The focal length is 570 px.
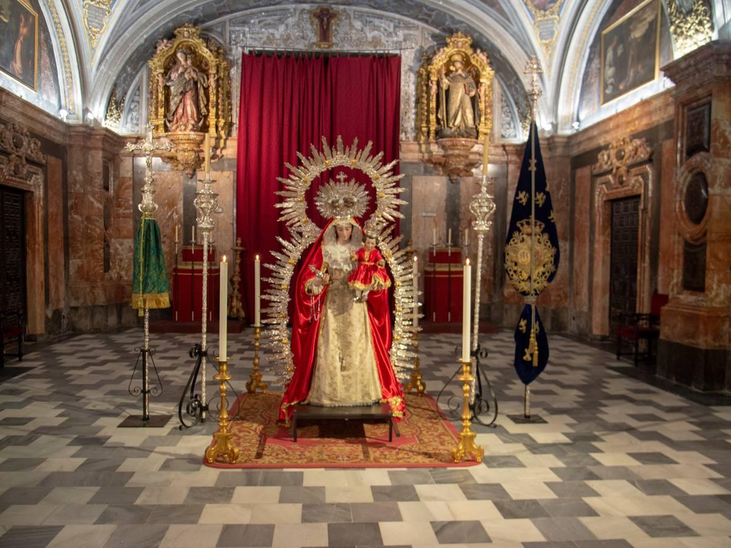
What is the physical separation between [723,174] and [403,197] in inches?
245

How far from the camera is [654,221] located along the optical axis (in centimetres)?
870

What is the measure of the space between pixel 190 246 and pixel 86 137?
9.14 feet

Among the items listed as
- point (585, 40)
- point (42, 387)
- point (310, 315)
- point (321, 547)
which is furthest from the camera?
point (585, 40)

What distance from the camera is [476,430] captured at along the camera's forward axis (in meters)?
5.24

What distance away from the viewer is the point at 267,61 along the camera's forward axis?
11654 millimetres

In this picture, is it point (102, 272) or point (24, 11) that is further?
point (102, 272)

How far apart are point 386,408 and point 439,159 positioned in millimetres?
7926

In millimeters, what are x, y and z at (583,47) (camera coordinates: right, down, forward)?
(4036, -4187, 10614)

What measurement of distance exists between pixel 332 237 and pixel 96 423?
9.21ft

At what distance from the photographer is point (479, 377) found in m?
5.55

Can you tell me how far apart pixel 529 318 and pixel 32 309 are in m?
8.26

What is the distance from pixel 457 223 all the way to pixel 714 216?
5742 millimetres

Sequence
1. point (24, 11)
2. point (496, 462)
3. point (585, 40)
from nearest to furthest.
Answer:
1. point (496, 462)
2. point (24, 11)
3. point (585, 40)

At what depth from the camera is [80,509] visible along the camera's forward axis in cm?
350

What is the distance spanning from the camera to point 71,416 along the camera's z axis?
17.8ft

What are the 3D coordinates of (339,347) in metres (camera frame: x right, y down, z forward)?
(-0.23, 0.66, 5.02)

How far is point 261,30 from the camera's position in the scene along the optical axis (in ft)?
39.0

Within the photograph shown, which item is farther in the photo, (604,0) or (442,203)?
(442,203)

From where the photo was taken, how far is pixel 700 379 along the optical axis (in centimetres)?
680

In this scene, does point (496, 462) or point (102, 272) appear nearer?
point (496, 462)

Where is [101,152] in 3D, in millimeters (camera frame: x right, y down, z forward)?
(-5054, -2326, 10693)

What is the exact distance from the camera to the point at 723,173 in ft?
22.1
